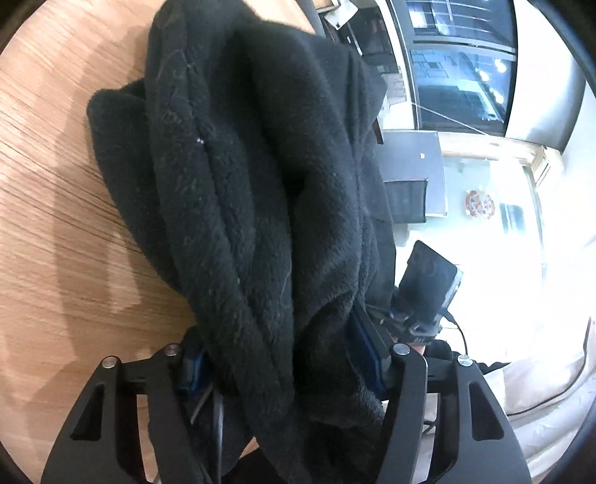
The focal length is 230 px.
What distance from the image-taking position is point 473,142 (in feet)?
4.99

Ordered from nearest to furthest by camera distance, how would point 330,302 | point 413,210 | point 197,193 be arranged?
point 197,193 < point 330,302 < point 413,210

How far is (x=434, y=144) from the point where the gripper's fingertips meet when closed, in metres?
2.23

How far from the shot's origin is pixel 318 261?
3.66 inches

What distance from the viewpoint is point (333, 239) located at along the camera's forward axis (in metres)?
0.09

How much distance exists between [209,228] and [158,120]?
0.147ft

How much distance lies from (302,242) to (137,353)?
157 mm

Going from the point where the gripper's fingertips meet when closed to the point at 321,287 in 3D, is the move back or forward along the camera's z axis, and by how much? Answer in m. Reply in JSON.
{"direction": "back", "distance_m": 0.036}

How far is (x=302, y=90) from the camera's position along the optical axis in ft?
0.28

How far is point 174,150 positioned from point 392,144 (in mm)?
2197

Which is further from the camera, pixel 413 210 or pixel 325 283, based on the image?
pixel 413 210

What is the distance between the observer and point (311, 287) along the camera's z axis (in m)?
0.09

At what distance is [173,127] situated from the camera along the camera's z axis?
6.4 centimetres

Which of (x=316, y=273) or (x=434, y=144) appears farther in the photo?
(x=434, y=144)

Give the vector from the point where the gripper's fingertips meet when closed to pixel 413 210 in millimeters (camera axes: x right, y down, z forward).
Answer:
(884, -301, 1370)

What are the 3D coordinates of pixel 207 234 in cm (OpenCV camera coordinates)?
(-2.8, -0.4, 7.2)

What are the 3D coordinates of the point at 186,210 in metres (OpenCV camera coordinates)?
(-0.035, -0.012, 0.069)

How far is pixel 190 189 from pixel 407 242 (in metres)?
2.06

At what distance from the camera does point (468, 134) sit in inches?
60.07

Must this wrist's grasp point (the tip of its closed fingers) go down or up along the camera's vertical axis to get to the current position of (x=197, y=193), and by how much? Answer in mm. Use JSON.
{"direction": "up", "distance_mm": 52}

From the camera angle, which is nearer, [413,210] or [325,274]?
[325,274]

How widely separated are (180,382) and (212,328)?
0.03 m

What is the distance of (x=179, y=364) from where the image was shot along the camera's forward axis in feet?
0.23

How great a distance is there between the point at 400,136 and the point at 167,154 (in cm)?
228.0

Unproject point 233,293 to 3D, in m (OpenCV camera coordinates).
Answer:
(-0.020, 0.016, 0.076)

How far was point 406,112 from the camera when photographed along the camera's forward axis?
5.388 feet

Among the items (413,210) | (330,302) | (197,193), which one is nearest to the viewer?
(197,193)
